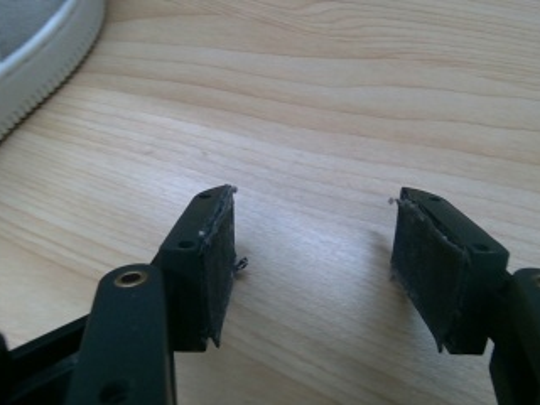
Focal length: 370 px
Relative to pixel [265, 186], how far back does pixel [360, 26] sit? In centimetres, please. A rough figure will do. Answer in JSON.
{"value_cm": 4}

